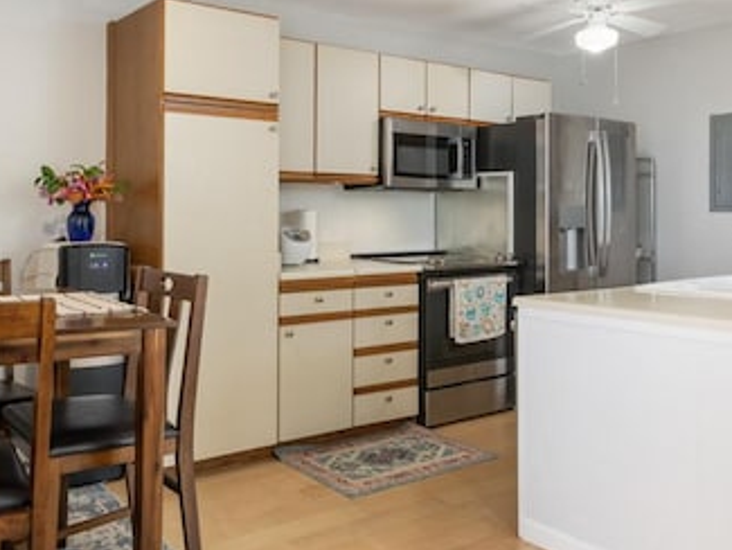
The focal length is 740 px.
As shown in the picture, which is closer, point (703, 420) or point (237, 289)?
point (703, 420)

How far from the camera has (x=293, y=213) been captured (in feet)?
13.8

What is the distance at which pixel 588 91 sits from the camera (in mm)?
5739

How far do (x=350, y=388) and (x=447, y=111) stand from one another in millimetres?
1869

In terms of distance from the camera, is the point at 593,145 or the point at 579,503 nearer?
the point at 579,503

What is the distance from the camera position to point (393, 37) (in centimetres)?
478

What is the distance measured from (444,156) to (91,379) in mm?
2574

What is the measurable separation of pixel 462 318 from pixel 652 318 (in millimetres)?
1953

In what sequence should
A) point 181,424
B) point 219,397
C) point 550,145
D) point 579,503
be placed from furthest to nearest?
1. point 550,145
2. point 219,397
3. point 579,503
4. point 181,424

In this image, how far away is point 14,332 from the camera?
1501mm

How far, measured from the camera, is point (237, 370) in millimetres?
3462

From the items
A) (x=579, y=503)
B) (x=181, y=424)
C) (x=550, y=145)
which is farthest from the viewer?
(x=550, y=145)

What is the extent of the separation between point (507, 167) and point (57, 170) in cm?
272

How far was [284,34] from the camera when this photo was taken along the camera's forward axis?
414 cm

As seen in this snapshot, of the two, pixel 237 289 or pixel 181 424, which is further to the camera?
pixel 237 289

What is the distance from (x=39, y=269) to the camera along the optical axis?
3.16 metres

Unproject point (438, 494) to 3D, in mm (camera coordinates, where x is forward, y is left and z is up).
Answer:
(3274, -280, -911)

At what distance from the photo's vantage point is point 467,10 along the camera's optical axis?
14.6ft

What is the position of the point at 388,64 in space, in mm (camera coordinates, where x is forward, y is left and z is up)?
(4318, -121, 1249)

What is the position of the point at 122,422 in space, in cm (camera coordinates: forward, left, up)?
(194, 65, -39)

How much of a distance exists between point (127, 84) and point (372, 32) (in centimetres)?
189

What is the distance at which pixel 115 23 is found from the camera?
3.39m

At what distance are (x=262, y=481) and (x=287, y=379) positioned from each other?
515mm
